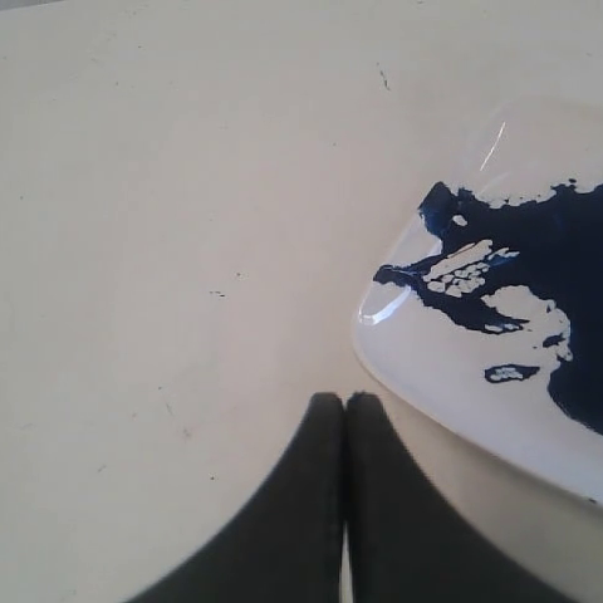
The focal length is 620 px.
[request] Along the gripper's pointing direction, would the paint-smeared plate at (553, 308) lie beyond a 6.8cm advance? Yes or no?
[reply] Yes.
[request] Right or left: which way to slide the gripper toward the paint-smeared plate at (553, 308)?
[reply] Right.
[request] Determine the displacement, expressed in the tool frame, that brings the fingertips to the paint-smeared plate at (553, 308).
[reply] 9.9cm to the right, 4.5cm down, 16.5cm forward.
